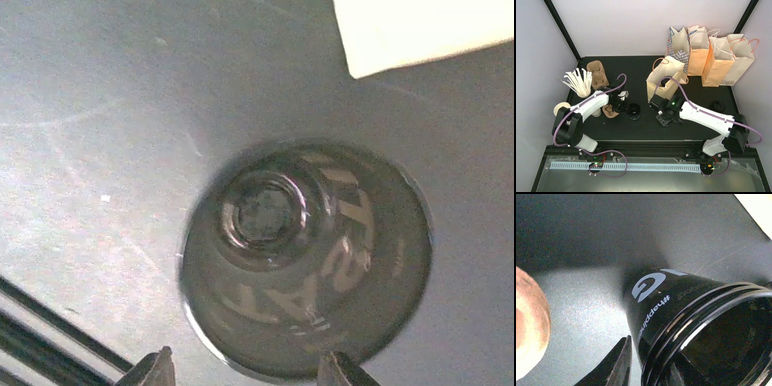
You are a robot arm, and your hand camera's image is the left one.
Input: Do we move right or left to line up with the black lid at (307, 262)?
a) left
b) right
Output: b
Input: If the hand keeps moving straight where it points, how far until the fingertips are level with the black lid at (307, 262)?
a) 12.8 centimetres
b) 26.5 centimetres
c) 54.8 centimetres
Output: a
